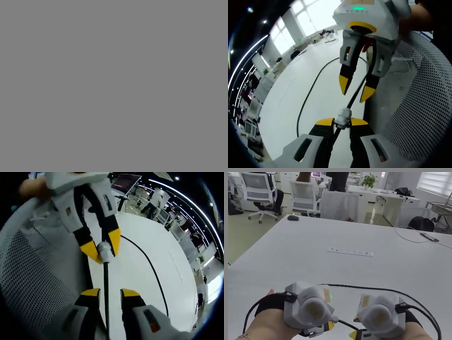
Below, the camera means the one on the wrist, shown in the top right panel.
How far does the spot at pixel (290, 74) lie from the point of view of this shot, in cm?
64.2 centimeters
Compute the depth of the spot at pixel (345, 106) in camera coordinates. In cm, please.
25.7 centimeters
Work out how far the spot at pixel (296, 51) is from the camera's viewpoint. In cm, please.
125.7 centimeters
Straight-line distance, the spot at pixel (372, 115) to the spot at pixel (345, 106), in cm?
10.3 centimeters
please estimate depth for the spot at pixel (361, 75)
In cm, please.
32.5 centimeters
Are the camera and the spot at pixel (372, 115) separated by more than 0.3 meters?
no
